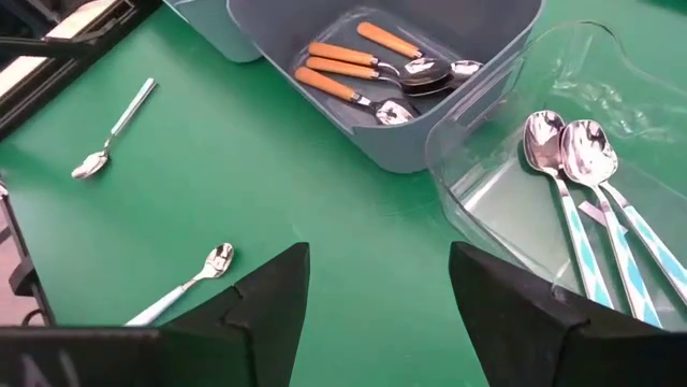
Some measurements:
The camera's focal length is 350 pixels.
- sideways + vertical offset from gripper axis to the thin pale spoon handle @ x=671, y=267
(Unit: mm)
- Right 232 mm; down 85 mm.
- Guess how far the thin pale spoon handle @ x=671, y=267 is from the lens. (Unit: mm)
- 256 mm.
